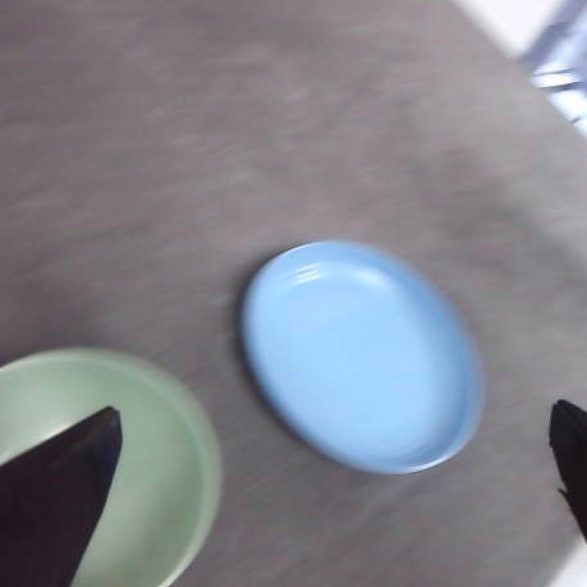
**Left/right offset of the bowl at (152, 485) with respect to the end effector?
[1] left 4.4 inches
[2] right 4.4 inches**
[1] left 4.4 inches

**By how much should the gripper move forward to bring its tips level with the bowl at (152, 485)?
[1] 12.9 inches
[2] 24.2 inches
[3] 3.7 inches
[4] 6.9 inches**
[4] 6.9 inches

